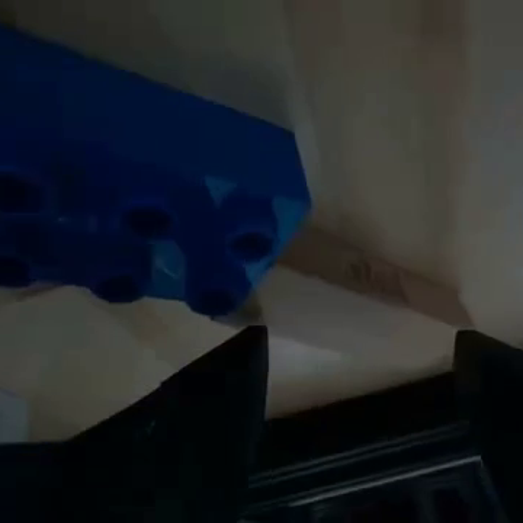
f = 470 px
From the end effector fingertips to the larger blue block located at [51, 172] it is 7.3 cm.
